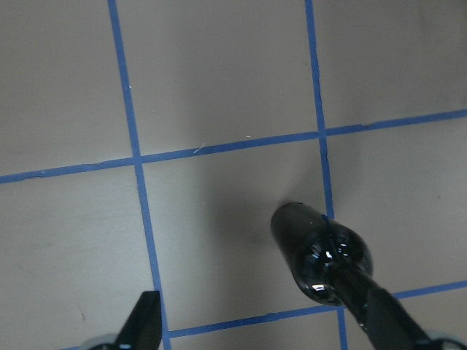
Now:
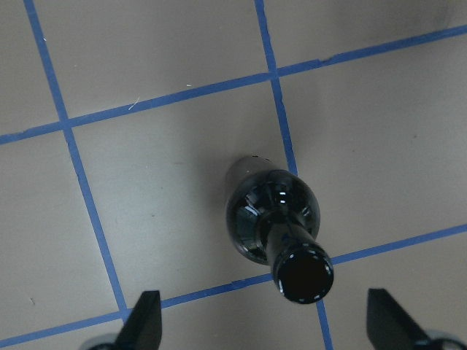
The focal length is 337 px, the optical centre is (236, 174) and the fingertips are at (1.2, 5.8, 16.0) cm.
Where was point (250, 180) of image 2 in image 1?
[314, 232]
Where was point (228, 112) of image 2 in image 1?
[279, 162]
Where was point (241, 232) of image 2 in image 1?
[306, 274]
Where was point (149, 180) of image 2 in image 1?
[204, 215]
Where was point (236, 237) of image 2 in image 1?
[301, 277]
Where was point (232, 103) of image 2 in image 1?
[284, 155]
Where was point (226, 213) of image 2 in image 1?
[287, 255]
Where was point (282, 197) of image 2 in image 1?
[343, 248]
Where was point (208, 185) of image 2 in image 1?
[256, 224]
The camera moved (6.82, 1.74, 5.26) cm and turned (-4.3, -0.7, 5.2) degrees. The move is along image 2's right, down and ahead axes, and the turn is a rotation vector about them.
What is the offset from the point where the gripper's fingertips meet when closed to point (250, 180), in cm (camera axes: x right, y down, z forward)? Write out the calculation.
In image 1: (314, 232)
Lens distortion: small
Corrected for the turn = (314, 232) rotated by (4.3, 0.7, -5.2) degrees = (321, 199)
Disparity in x = 321 - 250 = 71 px
Pixels from centre = 321 - 236 = 85 px
Depth = (focal length * move right - pixels from centre * move ahead) / disparity = (337 * 6.82 - 85 * 5.26) / 71 = (2298.34 - 447.1) / 71 = 1851.24 / 71 = 26.1 cm
Right of the camera = (x - centre x) * depth / focal length = (250 - 236) * 26.1 / 337 = 1.1 cm
Down from the camera = (y - centre y) * depth / focal length = (180 - 174) * 26.1 / 337 = 0.5 cm
From the fingertips = (right, down, depth) - fingertips = (1.1, 0.5, 26.1) - (1.2, 5.8, 16.0) = (-0.1, -5.3, 10.1) cm
Would closing now pinch that exact spot? no
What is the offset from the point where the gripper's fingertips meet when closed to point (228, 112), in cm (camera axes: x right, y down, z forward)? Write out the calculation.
In image 1: (279, 162)
Lens distortion: small
Corrected for the turn = (279, 162) rotated by (4.3, 0.7, -5.2) degrees = (281, 132)
Disparity in x = 281 - 228 = 53 px
Pixels from centre = 281 - 236 = 45 px
Depth = (focal length * move right - pixels from centre * move ahead) / disparity = (337 * 6.82 - 45 * 5.26) / 53 = (2298.34 - 236.7) / 53 = 2061.64 / 53 = 38.9 cm
Right of the camera = (x - centre x) * depth / focal length = (228 - 236) * 38.9 / 337 = -0.9 cm
Down from the camera = (y - centre y) * depth / focal length = (112 - 174) * 38.9 / 337 = -7.2 cm
From the fingertips = (right, down, depth) - fingertips = (-0.9, -7.2, 38.9) - (1.2, 5.8, 16.0) = (-2.1, -13.0, 22.9) cm
Would closing now pinch that exact spot? no
